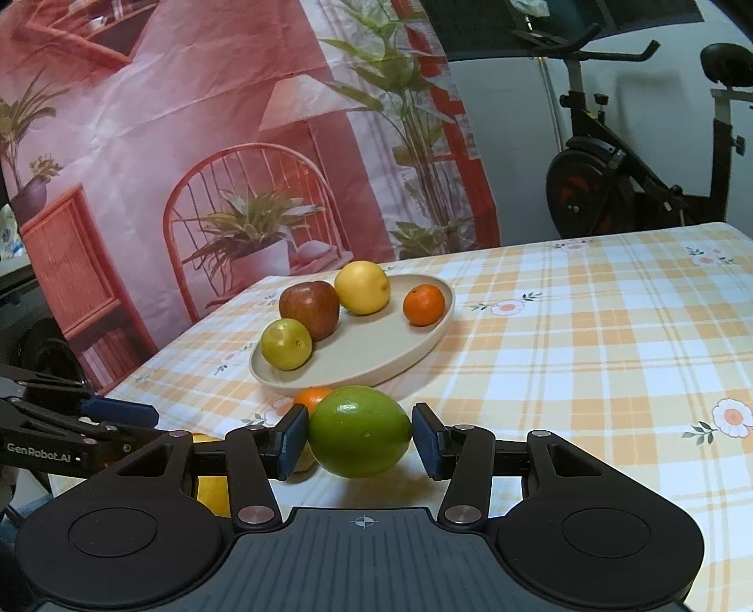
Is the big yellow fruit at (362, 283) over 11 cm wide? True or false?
false
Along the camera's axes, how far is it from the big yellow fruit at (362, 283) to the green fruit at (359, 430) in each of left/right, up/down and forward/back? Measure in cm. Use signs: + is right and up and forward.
[-0.2, -8.4, -22.0]
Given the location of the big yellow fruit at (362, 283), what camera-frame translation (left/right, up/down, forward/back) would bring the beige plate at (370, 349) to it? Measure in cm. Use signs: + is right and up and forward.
[-0.7, +6.3, +4.0]
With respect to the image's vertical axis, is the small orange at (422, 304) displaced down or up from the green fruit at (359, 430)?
up
